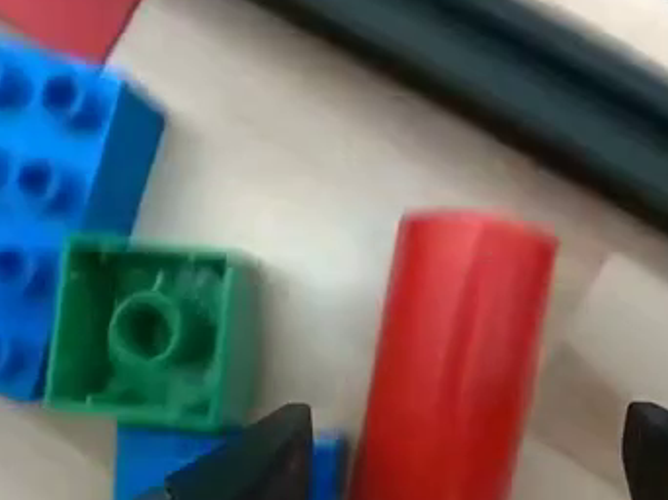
Which of the green block at column 145, row 331 or the blue block at column 20, row 217 survives longer if the picture is cropped downward from its top? Answer in JSON. -> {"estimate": "the green block"}
Which direction, right or left, would you tug the red block at column 450, row 389 to get it farther from the middle of the image? Answer in JSON. -> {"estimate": "right"}
Rotate the picture so its right edge becomes the top. Is the green block at column 145, row 331 now below or above the blue block at column 20, row 217? Answer in JSON. -> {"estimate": "above"}
Does a band rising from the image's bottom edge touch the red block at column 450, row 389 before it touches the blue block at column 20, row 217? Answer in JSON. -> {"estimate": "yes"}
If a person has spotted the green block at column 145, row 331, is looking rightward in the picture the right advice for finding the red block at column 450, row 389? Answer in JSON. -> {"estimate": "yes"}
Where would you grab the blue block at column 20, row 217, its left or right side, to pull it out toward the nearest side edge of the image? Answer in JSON. -> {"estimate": "left"}
